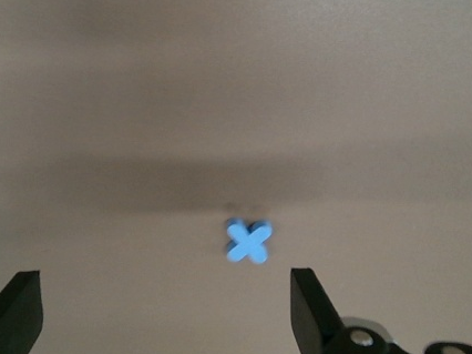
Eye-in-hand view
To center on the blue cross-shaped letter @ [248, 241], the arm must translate right.
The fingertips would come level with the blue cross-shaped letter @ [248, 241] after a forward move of 7.6 cm.
